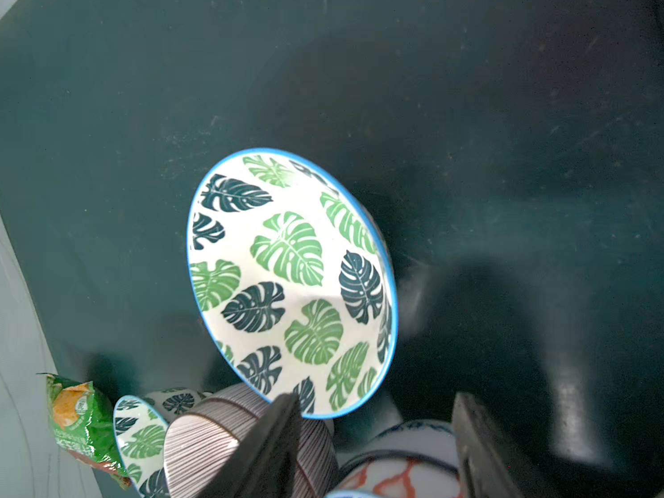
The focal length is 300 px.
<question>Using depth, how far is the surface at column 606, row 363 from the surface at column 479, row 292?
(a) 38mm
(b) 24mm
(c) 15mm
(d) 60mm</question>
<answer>(d)</answer>
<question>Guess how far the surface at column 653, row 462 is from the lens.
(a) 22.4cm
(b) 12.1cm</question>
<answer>(b)</answer>
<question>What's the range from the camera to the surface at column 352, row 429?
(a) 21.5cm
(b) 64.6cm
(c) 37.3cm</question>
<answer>(a)</answer>
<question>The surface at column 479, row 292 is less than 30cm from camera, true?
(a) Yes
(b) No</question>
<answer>(a)</answer>
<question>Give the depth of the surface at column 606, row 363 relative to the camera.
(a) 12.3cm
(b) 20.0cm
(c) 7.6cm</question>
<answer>(a)</answer>
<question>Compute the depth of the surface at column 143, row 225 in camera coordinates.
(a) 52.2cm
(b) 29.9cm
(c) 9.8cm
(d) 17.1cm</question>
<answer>(b)</answer>
